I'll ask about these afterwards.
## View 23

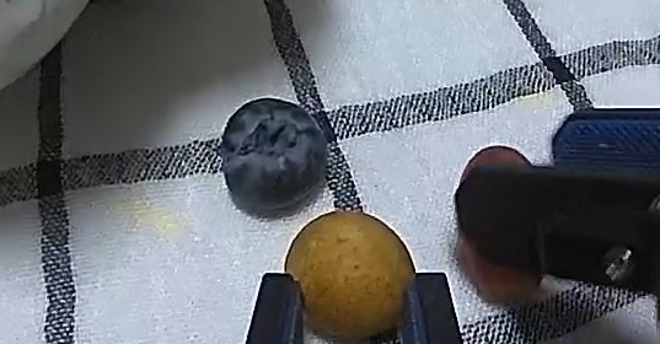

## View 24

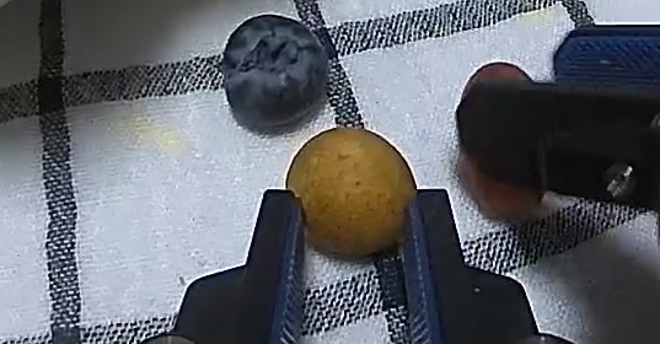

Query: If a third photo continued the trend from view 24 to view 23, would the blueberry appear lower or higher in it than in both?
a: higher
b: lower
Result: b
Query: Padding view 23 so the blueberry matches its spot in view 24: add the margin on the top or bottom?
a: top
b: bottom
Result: b
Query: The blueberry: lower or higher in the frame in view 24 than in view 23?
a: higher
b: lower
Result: a
